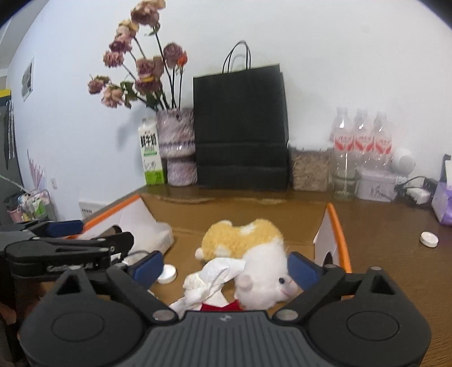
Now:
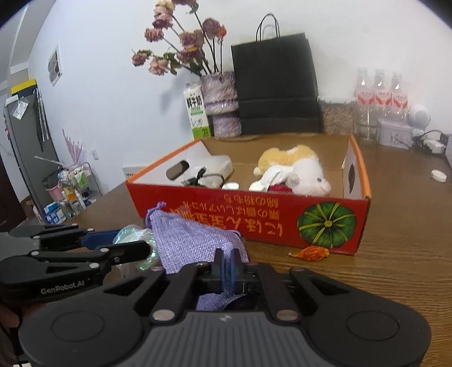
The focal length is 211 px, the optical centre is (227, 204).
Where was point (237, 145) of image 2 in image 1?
[182, 207]
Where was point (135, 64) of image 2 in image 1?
[90, 92]
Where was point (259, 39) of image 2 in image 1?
[226, 70]
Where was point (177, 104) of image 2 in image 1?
[133, 140]
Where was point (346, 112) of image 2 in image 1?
[320, 161]
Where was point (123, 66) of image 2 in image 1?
[83, 92]
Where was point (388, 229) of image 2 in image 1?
hidden
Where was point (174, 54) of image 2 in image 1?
[132, 84]
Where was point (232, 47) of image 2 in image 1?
[194, 78]
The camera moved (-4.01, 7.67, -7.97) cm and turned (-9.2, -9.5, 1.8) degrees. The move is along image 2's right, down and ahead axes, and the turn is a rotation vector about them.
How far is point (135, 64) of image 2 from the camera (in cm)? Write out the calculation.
Match in image 1: (90, 92)
Lens distortion: too large to triangulate
Depth by eye ≈ 61.2 cm
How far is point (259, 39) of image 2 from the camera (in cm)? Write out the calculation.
Match in image 1: (226, 70)
Lens distortion: too large to triangulate
Depth by eye ≈ 56.2 cm
